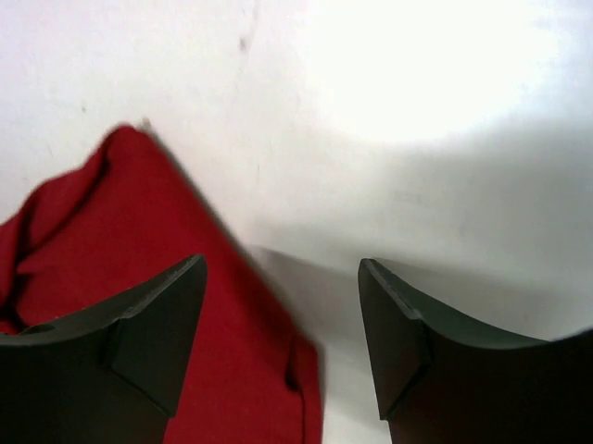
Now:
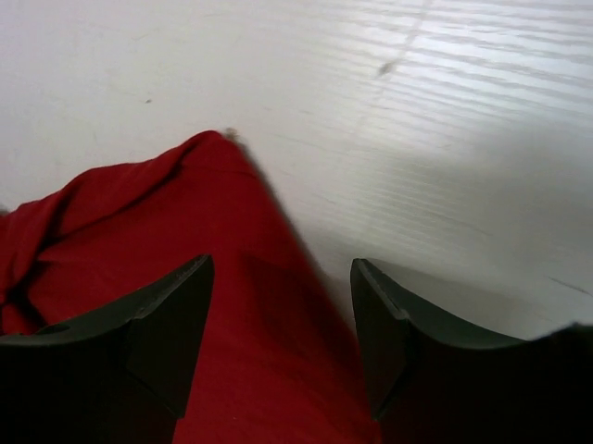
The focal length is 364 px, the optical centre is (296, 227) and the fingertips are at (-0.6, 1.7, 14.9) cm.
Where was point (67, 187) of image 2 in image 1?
[28, 201]
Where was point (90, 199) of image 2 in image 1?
[47, 204]
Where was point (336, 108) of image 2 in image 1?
[215, 87]
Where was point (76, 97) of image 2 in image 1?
[31, 117]
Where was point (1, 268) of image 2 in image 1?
out of view
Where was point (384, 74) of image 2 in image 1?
[243, 50]
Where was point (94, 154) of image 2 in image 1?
[51, 166]
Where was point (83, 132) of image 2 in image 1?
[40, 147]
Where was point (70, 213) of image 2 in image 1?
[35, 224]
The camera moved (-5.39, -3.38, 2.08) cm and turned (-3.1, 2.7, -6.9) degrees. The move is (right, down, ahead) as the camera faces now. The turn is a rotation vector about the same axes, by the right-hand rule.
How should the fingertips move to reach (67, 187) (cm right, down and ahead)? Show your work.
Same point in image 1: (28, 201)
Lens distortion: small
With the camera's turn undone = (28, 201) rotated by (3.1, -2.7, 6.9) degrees = (5, 145)
Shift in x = 5 - 67 = -62 px
Pixels from centre = 5 - 296 = -291 px
Depth = (focal length × move right - pixels from centre × move ahead) / shift = (364 × (-5.39) - (-291) × 2.08) / (-62) = (-1961.96 - (-605.28)) / (-62) = -1356.68 / (-62) = 21.9 cm
Right of the camera ≈ -14.0 cm
Down from the camera ≈ -2.5 cm
From the fingertips = (right, down, depth) - fingertips = (-14.0, -2.5, 21.9) - (-0.6, 1.7, 14.9) = (-13.4, -4.2, 7.0) cm
Between the fingers? no
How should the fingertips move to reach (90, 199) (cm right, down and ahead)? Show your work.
Same point in image 1: (47, 204)
Lens distortion: small
With the camera's turn undone = (47, 204) rotated by (3.1, -2.7, 6.9) degrees = (25, 151)
Shift in x = 25 - 90 = -65 px
Pixels from centre = 25 - 296 = -271 px
Depth = (focal length × move right - pixels from centre × move ahead) / shift = (364 × (-5.39) - (-271) × 2.08) / (-65) = (-1961.96 - (-563.68)) / (-65) = -1398.28 / (-65) = 21.5 cm
Right of the camera = (x - centre x) × depth / focal length = (90 - 296) × 21.5 / 364 = -12.2 cm
Down from the camera = (y - centre y) × depth / focal length = (199 - 227) × 21.5 / 364 = -1.7 cm
From the fingertips = (right, down, depth) - fingertips = (-12.2, -1.7, 21.5) - (-0.6, 1.7, 14.9) = (-11.6, -3.4, 6.6) cm
Between the fingers? no
